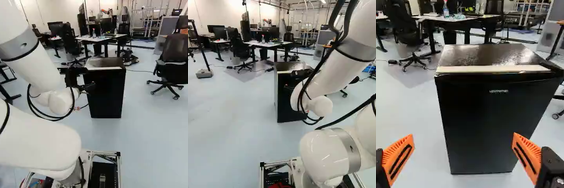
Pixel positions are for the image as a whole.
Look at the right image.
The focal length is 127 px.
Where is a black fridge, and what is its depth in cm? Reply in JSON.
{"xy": [492, 120], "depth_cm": 58.6}
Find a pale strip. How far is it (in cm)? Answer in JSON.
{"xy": [492, 69], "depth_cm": 47.2}
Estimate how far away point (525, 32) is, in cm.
497.9
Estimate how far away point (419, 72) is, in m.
2.375
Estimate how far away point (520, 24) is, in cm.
495.2
